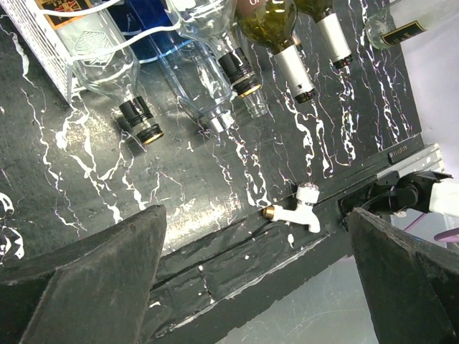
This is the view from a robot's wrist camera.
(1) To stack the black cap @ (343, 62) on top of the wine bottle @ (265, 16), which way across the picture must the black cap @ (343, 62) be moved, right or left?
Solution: Left.
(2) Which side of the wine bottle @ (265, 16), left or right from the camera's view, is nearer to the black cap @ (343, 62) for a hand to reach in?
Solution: Right.
